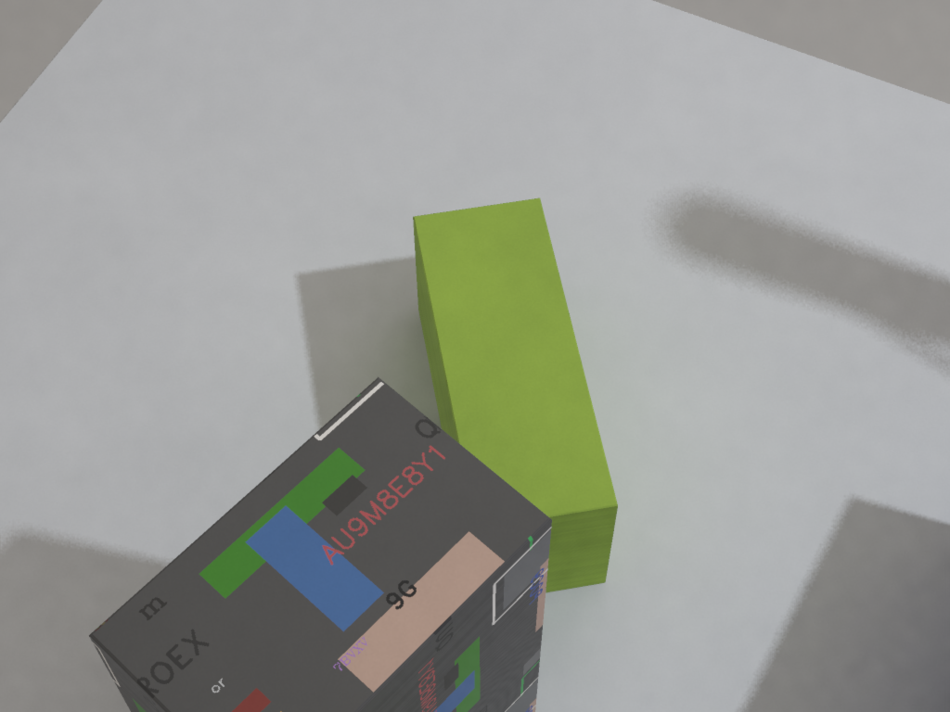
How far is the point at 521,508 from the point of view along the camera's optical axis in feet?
1.323

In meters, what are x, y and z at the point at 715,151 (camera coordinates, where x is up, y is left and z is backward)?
(0.086, -0.101, -0.672)

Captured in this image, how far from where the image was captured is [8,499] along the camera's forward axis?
58.8 centimetres

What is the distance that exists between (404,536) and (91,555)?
0.706ft

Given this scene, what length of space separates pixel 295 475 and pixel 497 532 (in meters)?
0.054

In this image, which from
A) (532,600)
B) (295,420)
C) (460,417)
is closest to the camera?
(532,600)

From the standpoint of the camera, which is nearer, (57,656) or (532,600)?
(532,600)

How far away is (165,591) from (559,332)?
0.202 meters

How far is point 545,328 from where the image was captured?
552mm

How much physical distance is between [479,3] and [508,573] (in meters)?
0.380

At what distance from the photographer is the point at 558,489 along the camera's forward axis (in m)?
0.519

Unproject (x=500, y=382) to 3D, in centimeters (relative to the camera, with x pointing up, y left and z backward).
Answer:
(-0.9, -0.9, -54.1)

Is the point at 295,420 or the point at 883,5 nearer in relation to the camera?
the point at 295,420

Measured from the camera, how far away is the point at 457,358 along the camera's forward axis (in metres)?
0.546

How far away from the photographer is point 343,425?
41.6cm

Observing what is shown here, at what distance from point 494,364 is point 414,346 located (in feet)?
0.274

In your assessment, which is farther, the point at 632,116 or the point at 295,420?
the point at 632,116

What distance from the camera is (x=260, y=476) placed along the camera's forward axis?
1.944 feet

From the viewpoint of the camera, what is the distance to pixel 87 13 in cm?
172.7

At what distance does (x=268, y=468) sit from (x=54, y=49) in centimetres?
122.2

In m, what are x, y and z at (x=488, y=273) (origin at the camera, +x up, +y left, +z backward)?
(0.029, -0.005, -0.564)

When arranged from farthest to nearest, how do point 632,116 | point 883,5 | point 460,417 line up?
1. point 883,5
2. point 632,116
3. point 460,417

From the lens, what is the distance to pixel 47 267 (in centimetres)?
64.2
